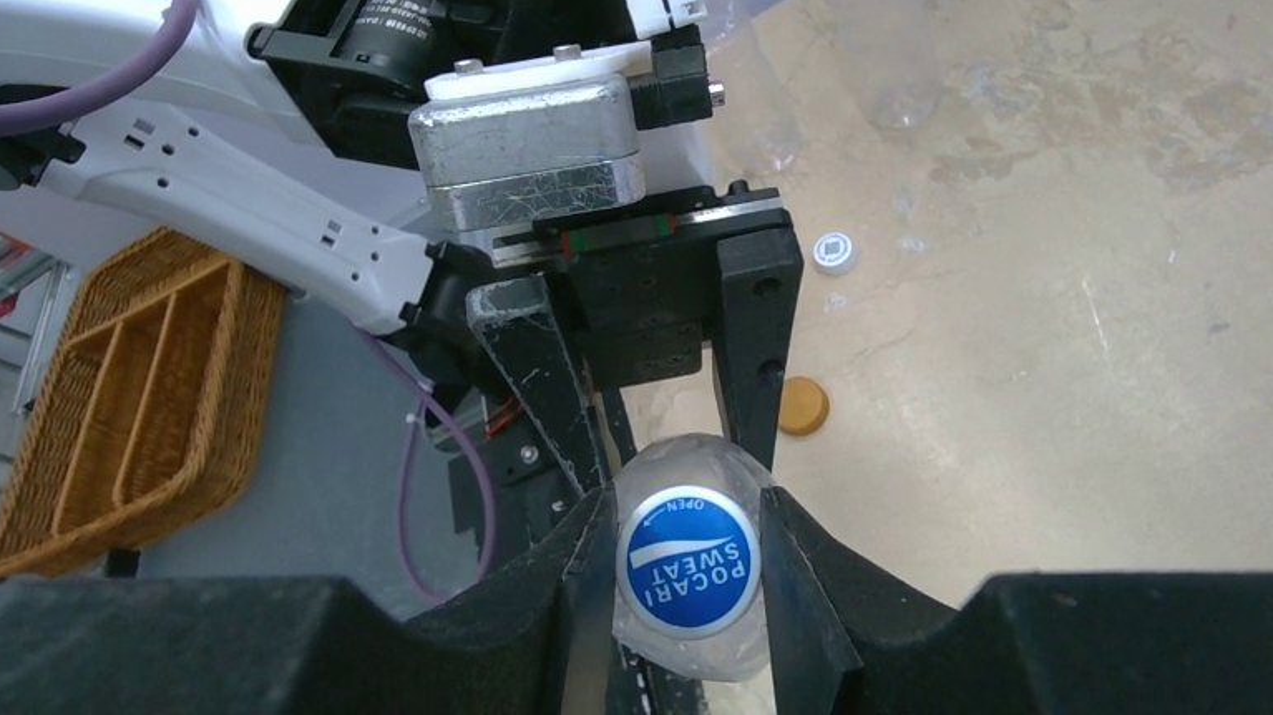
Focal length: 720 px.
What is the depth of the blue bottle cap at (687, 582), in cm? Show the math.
Actual span ≈ 2.7 cm
Opposite edges: (687, 486), (687, 637)
Span in pixels = 637 - 486 = 151 px
Distance from the camera = focal length × actual span / span in pixels = 720 × 2.7 / 151 = 12.9 cm
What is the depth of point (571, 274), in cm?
19.3
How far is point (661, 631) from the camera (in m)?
0.131
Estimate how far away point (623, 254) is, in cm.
19.0
